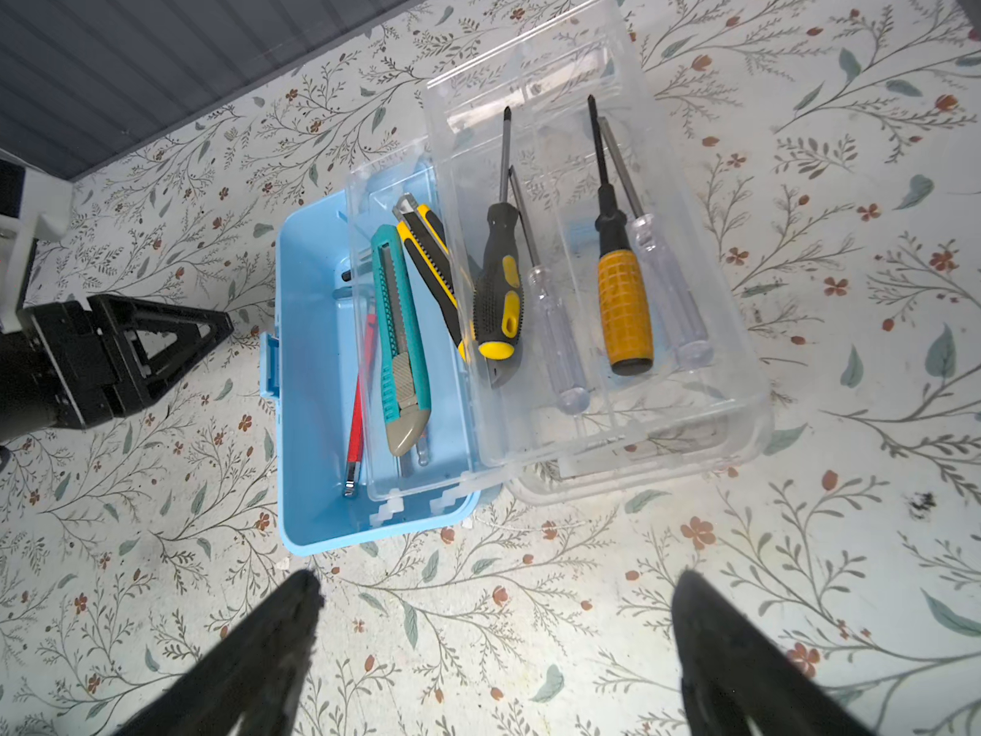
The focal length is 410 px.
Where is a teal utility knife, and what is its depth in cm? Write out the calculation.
Pixel: (404, 366)
Edges: (394, 227), (409, 449)
Span in the image = √((409 - 394)² + (449 - 227)²) = 223 px
True span ≈ 15.3 cm
Depth = focal length · true span / span in the image = 410 · 15.3 / 223 = 28.1 cm
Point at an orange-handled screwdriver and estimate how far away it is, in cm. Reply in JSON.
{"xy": [625, 318], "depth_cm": 18.8}
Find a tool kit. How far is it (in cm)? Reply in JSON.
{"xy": [560, 374], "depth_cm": 20.0}
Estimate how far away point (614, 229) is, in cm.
20.9
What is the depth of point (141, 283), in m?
0.536
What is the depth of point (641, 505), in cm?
28.3
